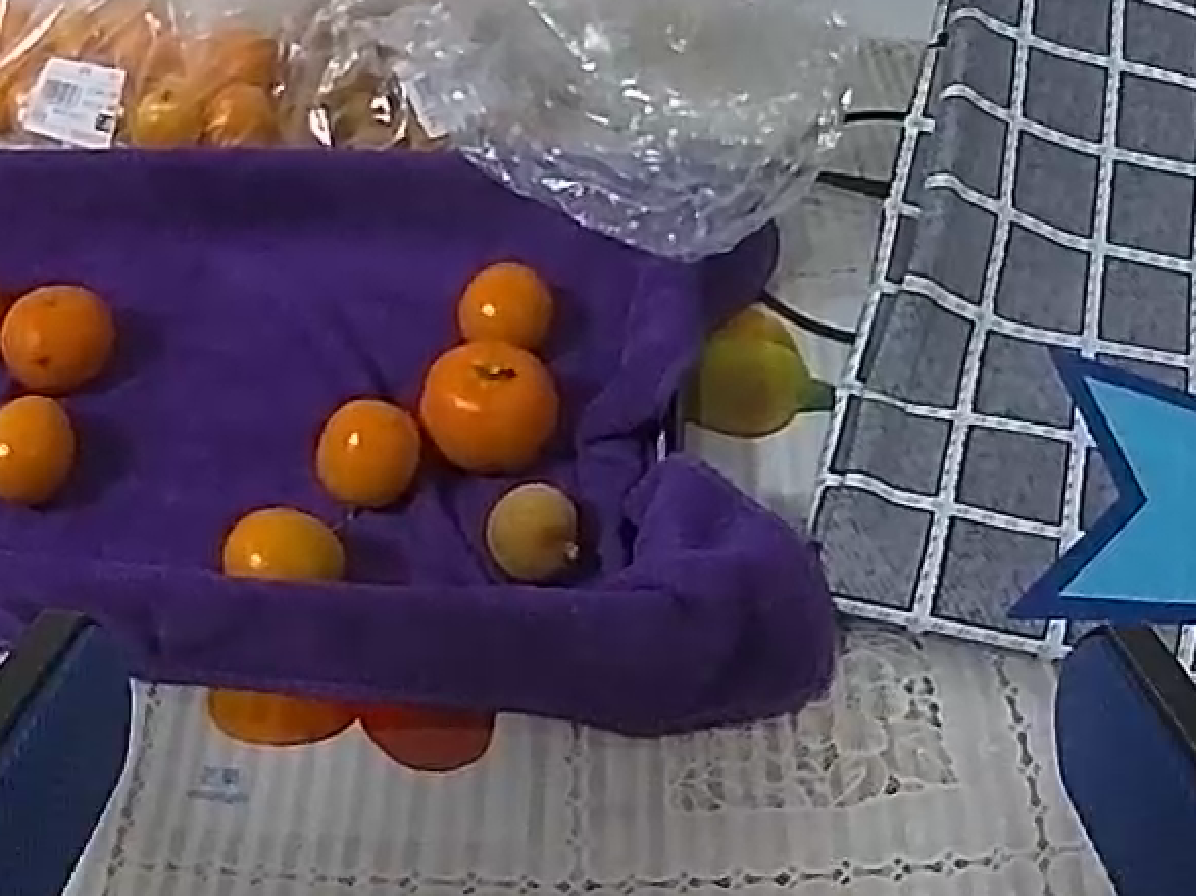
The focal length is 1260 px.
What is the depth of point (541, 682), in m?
0.328
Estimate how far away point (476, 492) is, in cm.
39.0
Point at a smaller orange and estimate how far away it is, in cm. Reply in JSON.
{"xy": [370, 448], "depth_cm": 37.3}
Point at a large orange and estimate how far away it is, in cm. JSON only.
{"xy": [484, 403], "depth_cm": 38.0}
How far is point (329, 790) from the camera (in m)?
0.316
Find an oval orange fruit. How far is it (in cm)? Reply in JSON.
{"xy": [507, 301], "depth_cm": 42.7}
